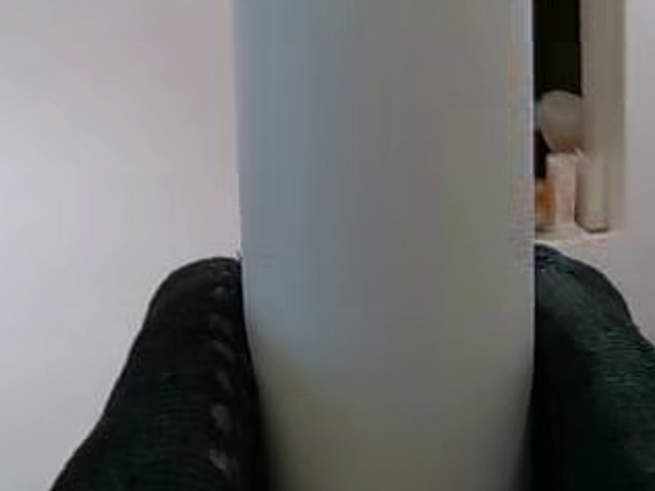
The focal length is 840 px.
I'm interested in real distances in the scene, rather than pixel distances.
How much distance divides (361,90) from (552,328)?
2.8 centimetres

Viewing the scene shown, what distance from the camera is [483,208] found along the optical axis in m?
0.072

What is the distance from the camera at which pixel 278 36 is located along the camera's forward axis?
2.77 inches

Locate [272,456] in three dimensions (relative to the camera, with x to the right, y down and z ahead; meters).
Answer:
(-0.005, 0.019, 0.075)

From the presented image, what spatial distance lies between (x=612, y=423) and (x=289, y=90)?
3.7 cm

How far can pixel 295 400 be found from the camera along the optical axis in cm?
7.3

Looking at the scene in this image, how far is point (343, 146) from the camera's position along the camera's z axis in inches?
2.73

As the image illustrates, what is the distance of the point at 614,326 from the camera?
7.5cm

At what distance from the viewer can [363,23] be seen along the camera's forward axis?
6.7 centimetres

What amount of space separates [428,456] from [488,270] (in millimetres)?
17

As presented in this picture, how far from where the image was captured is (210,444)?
63 millimetres

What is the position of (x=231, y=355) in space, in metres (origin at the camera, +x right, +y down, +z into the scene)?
(-0.008, 0.010, 0.073)

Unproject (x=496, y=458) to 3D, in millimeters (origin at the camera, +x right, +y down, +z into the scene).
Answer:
(15, 19, 74)

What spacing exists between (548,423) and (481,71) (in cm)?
3.1

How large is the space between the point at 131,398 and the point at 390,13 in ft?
0.121

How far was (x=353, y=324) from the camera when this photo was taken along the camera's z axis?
0.071 metres

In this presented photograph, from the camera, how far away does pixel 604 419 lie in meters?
0.066
